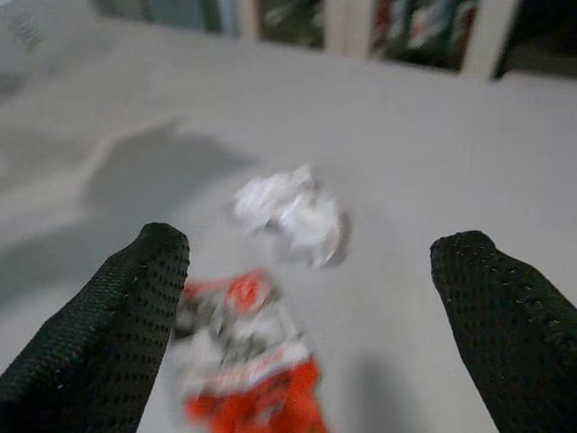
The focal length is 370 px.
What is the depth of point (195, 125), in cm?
38.2
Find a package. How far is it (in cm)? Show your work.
Position in the image: (249, 374)
Edge pixels: (177, 373), (310, 346)
Apparent size = sqrt((310 - 177)^2 + (373 - 346)^2) = 136 px
True size ≈ 6.6 cm
Depth = focal length * true size / apparent size = 370 * 6.6 / 136 = 18.0 cm
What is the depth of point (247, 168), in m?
0.31
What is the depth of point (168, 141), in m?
0.36
